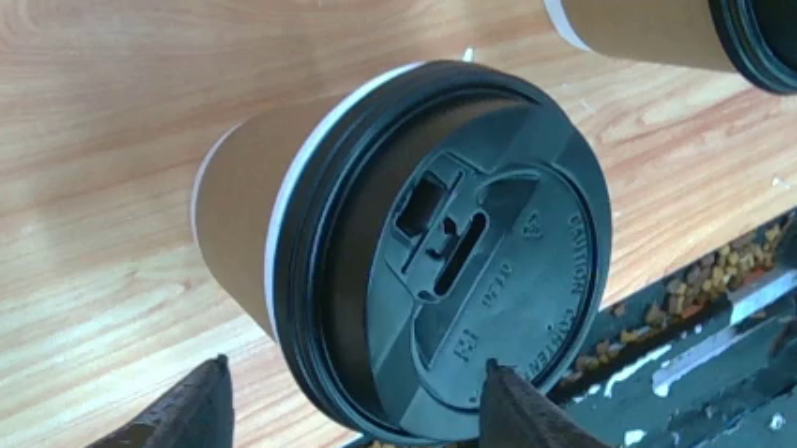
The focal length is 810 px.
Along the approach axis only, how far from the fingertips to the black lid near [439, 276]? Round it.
About 0.03 m.
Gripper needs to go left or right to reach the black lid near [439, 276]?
Right.
